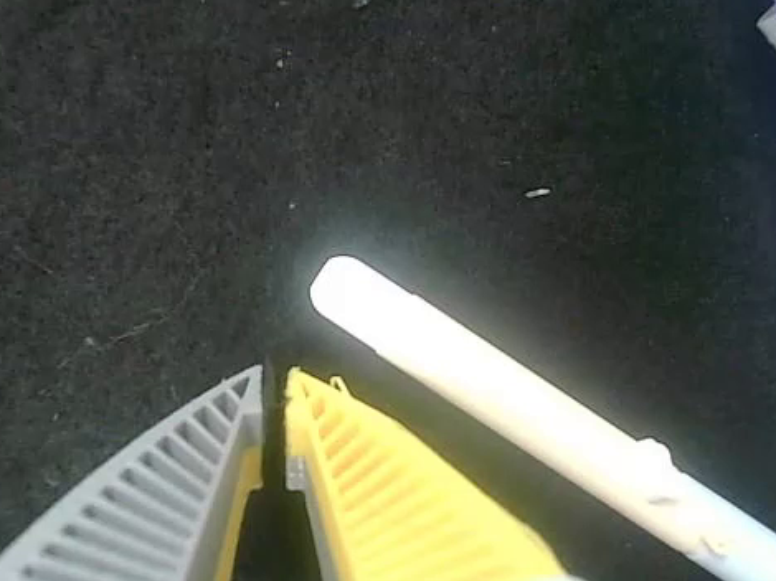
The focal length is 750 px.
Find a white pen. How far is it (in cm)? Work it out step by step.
Location: (537, 428)
Edges: (592, 494), (630, 436)
Size in pixels = sqrt((630 - 592)^2 + (494 - 436)^2) = 69 px
Real size ≈ 1.2 cm
Distance from the camera = focal length * real size / size in pixels = 750 * 1.2 / 69 = 13.0 cm
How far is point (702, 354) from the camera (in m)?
0.145
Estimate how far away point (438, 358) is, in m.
0.132
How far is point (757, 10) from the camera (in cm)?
15.1
